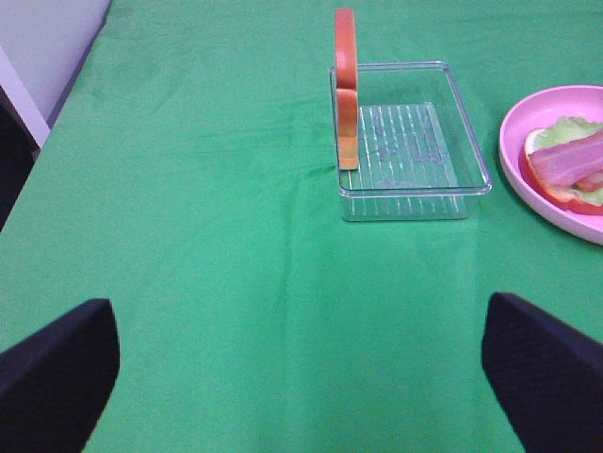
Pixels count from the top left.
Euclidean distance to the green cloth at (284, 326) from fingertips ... 271 mm
